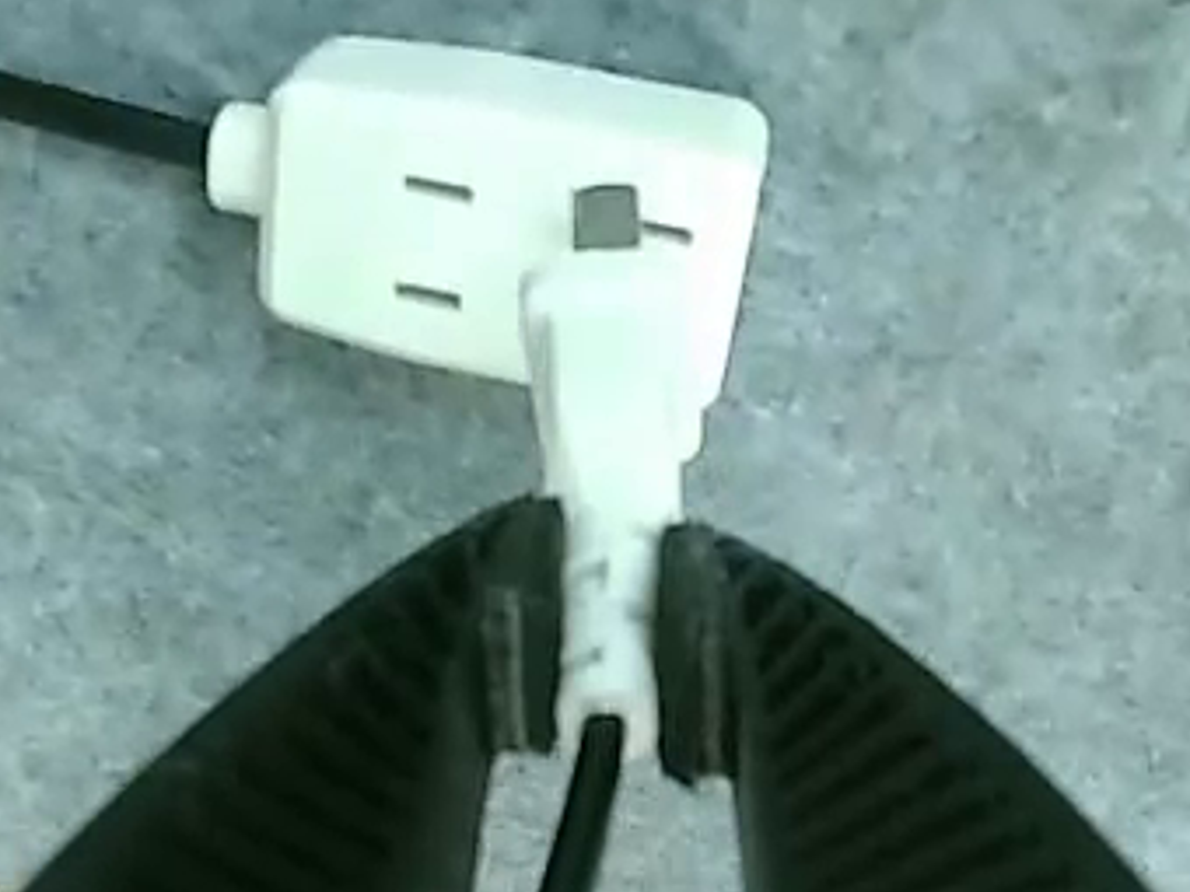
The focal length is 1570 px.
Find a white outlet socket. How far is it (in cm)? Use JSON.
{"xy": [411, 176], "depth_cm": 15.3}
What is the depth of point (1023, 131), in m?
0.169
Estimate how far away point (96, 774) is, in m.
0.203
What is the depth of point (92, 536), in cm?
19.1
